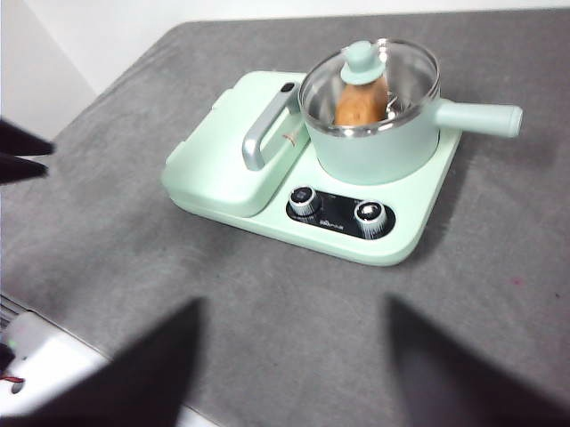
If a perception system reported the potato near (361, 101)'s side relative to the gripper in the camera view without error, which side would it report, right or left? Right
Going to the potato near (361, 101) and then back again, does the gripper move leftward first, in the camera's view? No
